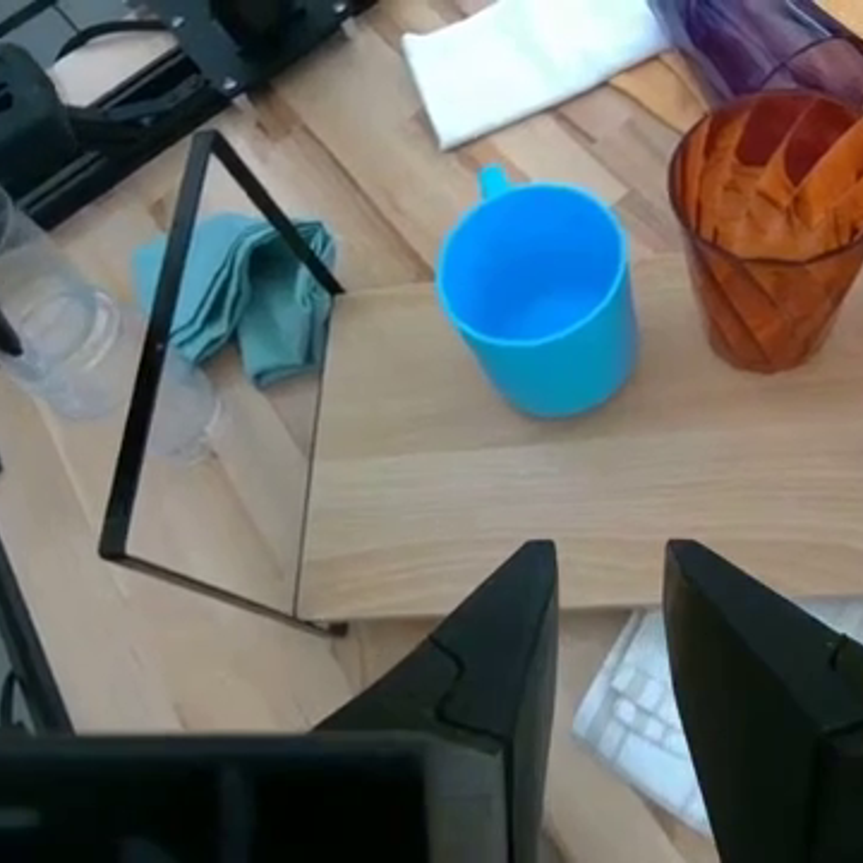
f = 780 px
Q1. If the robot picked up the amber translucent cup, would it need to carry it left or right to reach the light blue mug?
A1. left

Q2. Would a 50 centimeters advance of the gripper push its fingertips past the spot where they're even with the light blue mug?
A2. yes

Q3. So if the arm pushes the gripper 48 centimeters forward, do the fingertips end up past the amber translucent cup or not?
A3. yes

